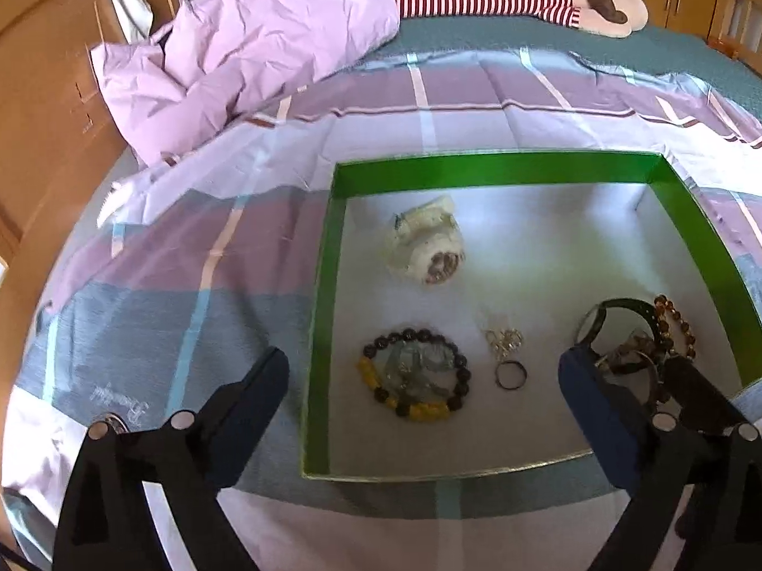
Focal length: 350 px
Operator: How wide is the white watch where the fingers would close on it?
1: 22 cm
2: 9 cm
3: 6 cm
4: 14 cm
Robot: 3: 6 cm
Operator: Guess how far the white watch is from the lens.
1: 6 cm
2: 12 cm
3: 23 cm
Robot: 3: 23 cm
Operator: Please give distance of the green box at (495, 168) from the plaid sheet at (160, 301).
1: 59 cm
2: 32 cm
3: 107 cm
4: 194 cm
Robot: 2: 32 cm
